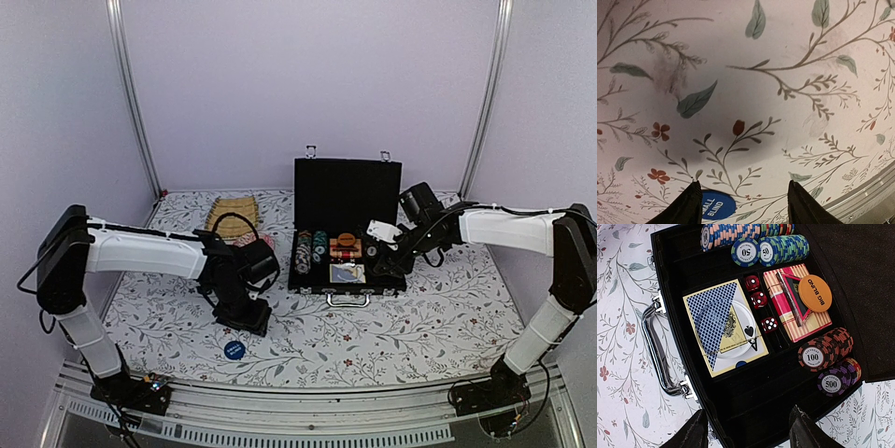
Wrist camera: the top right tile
For the TCP to reach the blue small-blind disc @ [716, 205], what translation is needed in the TCP frame, in centimetres? A rough figure will do. Reply in plain English. The fingertips will meet the blue small-blind disc @ [716, 205] after a gripper-frame move of 3 centimetres to the left, 5 centimetres down and 2 centimetres forward.
